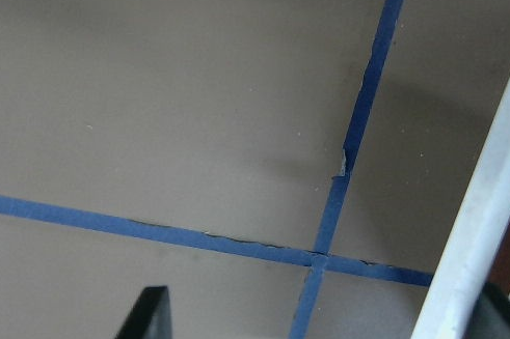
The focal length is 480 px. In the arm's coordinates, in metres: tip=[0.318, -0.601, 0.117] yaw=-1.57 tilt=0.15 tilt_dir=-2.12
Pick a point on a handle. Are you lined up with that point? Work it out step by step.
Handle: pixel (504, 179)
Where the gripper would land: (272, 183)
Error right in the picture ≈ 0.054 m
Error up in the picture ≈ 0.042 m
Picture right, in the arm's axes = (cos(yaw), sin(yaw)) = (cos(-1.57), sin(-1.57)) = (0.001, -1.000)
Picture up, in the arm's axes = (-sin(yaw), cos(yaw)) = (1.000, 0.001)
Move = error right · picture right + error up · picture up = 0.054 · (0.001, -1.000) + 0.042 · (1.000, 0.001) = (0.042, -0.054) m
Target = tip + move = (0.318, -0.601) + (0.042, -0.054) = (0.360, -0.655) m
Distance to move = √(0.042² + (-0.054)²) = 0.068 m
Lined up (within 0.02 m)? 0.068 ≥ 0.02, so no
